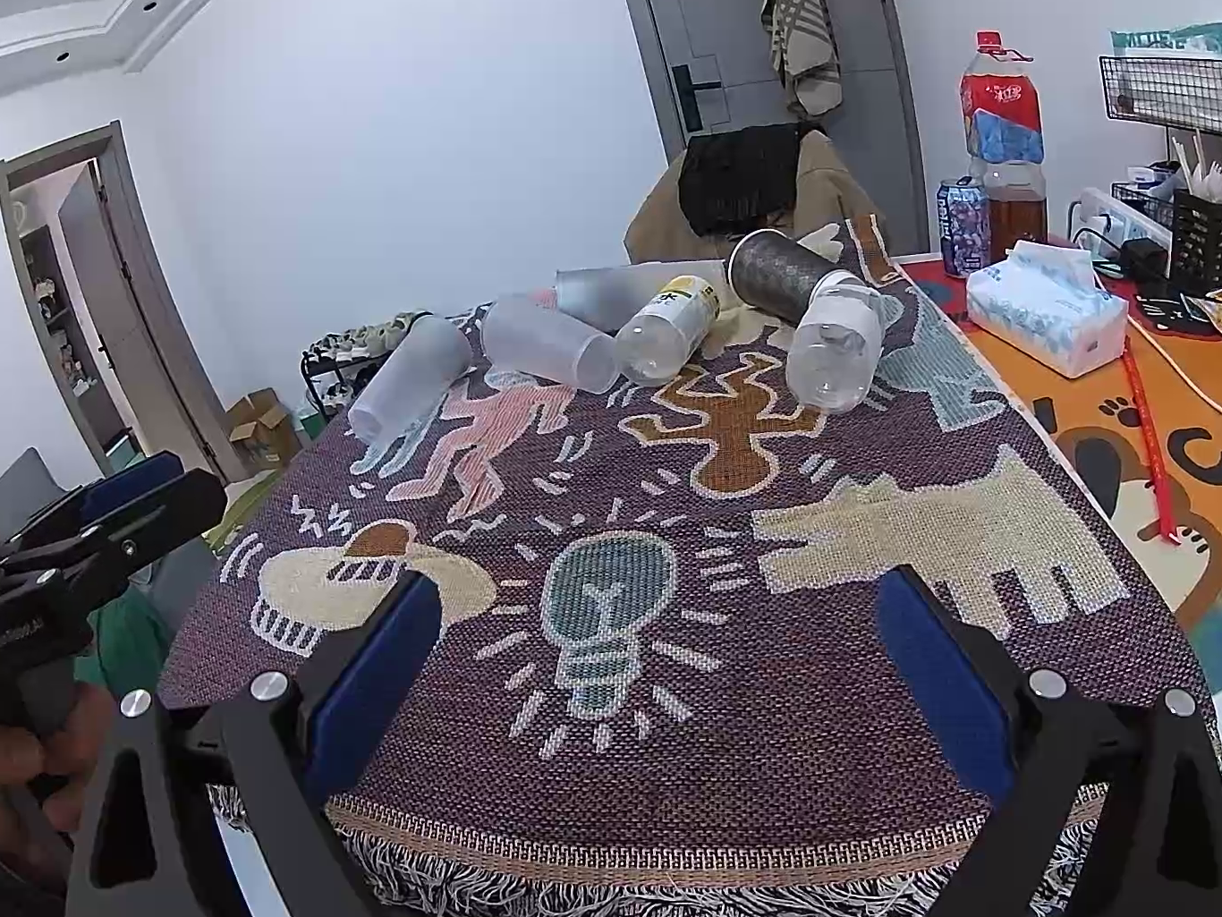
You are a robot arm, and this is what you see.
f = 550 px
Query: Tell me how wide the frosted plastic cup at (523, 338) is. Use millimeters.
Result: Around 67 mm, I'd say.
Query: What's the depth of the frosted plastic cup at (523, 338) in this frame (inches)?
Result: That's 21.3 in.
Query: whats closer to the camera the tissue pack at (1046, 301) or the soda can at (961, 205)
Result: The tissue pack is closer to the camera.
